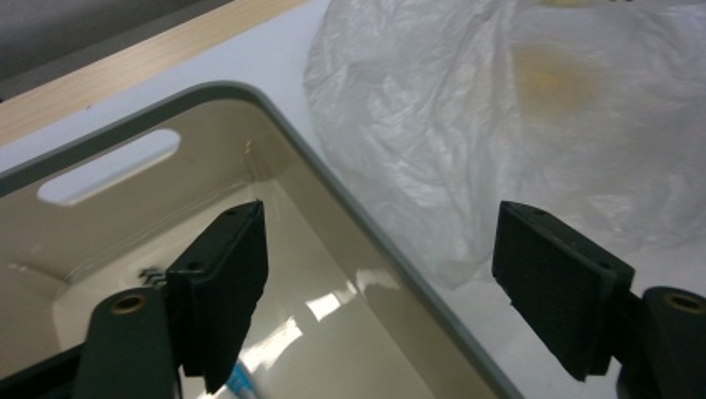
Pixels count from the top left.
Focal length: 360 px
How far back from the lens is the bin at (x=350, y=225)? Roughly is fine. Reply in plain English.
Estimated at 18 cm.
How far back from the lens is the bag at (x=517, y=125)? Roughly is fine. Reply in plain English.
Estimated at 30 cm.
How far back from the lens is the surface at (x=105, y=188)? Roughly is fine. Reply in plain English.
Estimated at 23 cm.
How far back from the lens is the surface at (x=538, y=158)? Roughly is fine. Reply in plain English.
Estimated at 29 cm.
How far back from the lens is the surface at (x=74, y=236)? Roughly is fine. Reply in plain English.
Estimated at 23 cm.
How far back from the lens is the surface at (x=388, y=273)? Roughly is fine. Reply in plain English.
Estimated at 17 cm.
